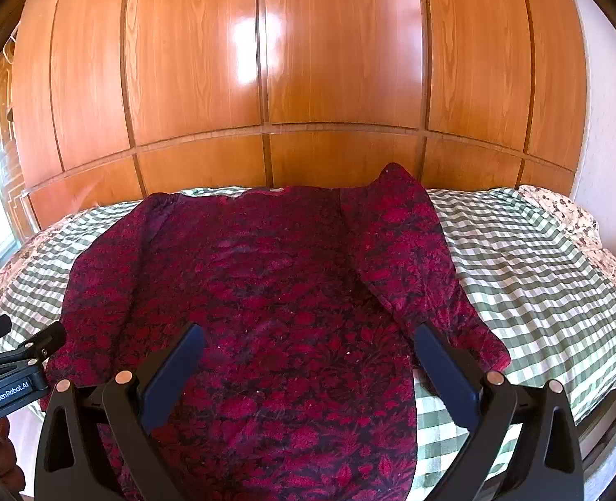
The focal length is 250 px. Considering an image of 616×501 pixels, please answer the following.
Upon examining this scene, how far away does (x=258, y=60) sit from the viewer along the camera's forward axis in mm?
462

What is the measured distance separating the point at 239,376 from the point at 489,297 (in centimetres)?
32.1

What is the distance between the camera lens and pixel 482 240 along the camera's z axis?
0.395 metres

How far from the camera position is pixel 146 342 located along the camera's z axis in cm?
21.5

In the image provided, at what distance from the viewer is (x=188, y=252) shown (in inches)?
12.97

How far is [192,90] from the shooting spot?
49.1 centimetres

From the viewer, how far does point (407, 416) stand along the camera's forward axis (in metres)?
0.162

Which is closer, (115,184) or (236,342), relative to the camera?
(236,342)

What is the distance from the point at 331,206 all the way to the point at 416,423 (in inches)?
14.12

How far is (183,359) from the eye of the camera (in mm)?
86

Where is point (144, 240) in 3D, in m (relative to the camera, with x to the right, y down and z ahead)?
(-0.245, -0.016, 0.327)

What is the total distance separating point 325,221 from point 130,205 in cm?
54.1

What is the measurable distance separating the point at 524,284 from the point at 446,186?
0.432m

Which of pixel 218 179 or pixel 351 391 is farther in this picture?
pixel 218 179

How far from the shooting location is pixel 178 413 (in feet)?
0.527

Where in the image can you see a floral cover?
(573, 221)

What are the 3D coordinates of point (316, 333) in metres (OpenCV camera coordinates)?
(0.008, 0.079, 0.236)

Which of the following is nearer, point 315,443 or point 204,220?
point 315,443
